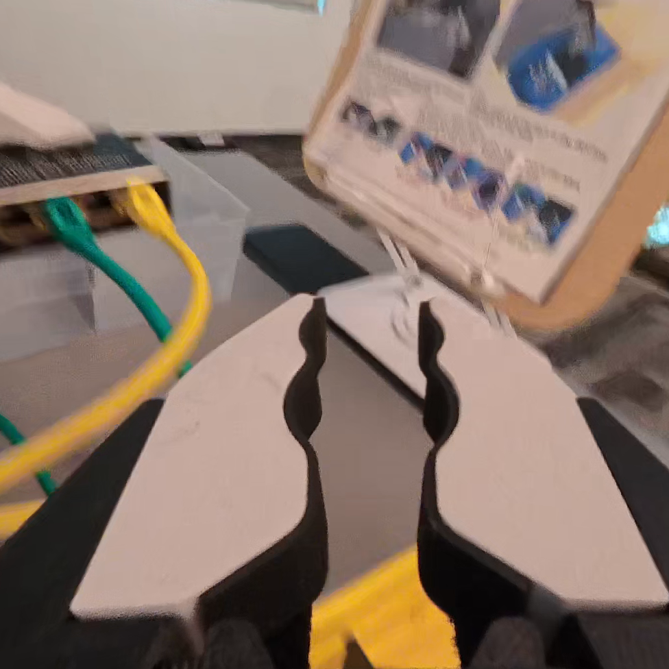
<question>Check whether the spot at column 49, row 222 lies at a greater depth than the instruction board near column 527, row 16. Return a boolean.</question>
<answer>False</answer>
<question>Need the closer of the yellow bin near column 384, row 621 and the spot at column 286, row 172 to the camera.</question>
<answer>The yellow bin near column 384, row 621.</answer>
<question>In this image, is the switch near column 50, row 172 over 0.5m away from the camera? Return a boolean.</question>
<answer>False</answer>
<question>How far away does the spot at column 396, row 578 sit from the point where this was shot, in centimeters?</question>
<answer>24.5cm.</answer>
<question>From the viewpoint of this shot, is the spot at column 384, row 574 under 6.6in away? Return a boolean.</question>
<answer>False</answer>
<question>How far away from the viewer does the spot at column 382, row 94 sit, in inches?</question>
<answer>19.1in.</answer>
